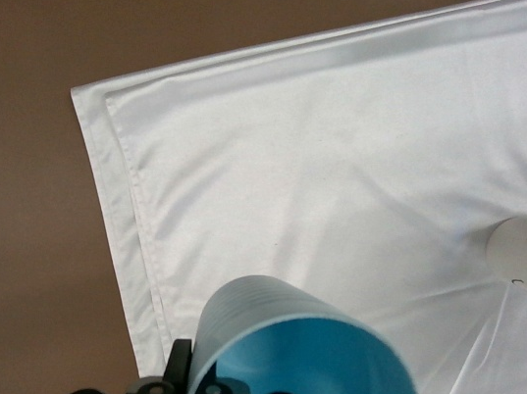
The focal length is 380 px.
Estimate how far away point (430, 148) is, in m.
0.473
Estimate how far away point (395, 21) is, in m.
0.453
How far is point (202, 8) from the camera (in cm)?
45.8
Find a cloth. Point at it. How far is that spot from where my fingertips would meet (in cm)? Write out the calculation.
Where the fingertips would meet: at (194, 372), depth ≈ 16.4 cm
Cloth: at (346, 165), depth ≈ 47.7 cm
Forward = object depth - fingertip depth = 47.7 - 16.4 = 31.3 cm
Right of the fingertips ≈ 17.2 cm
Down from the fingertips ≈ -14.2 cm
Straight-line distance = √(forward² + right² + down²) = √(31.3² + 17.2² + (-14.2)²) = 38.4 cm
